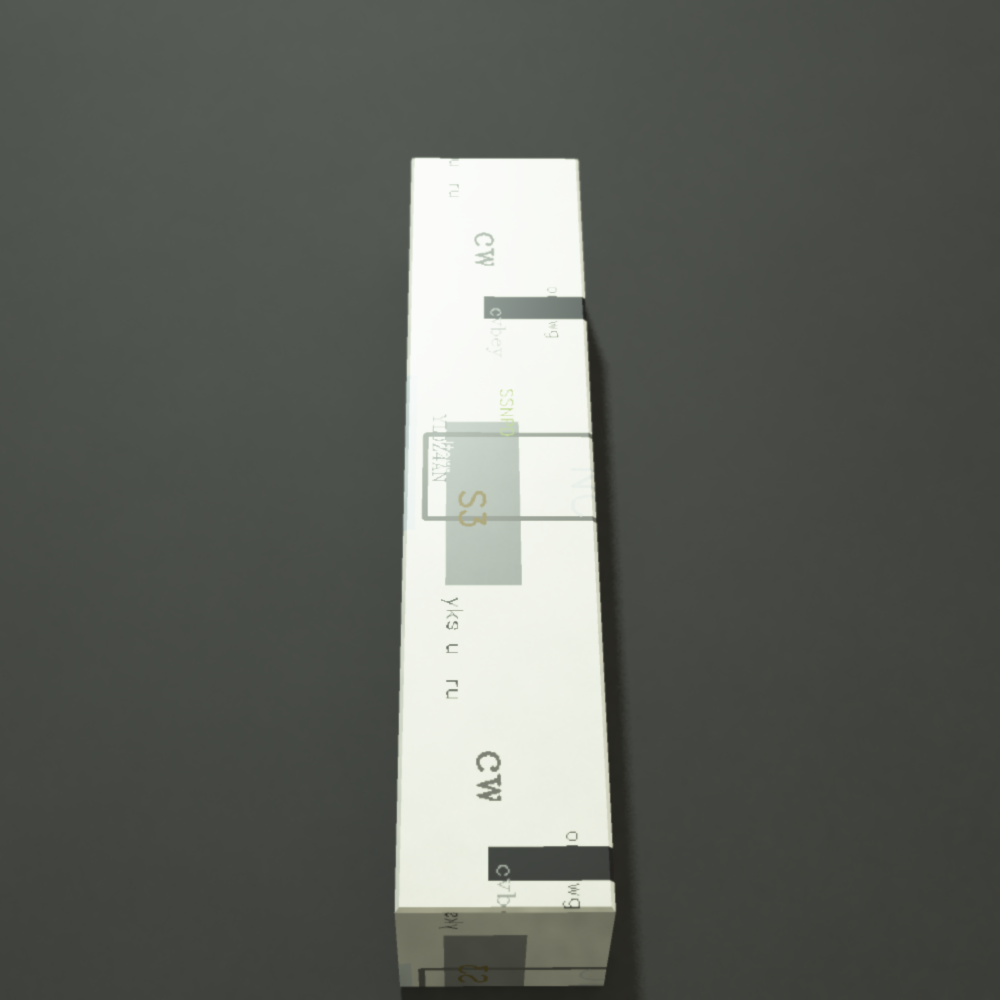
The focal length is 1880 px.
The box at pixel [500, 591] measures 4.1cm across.
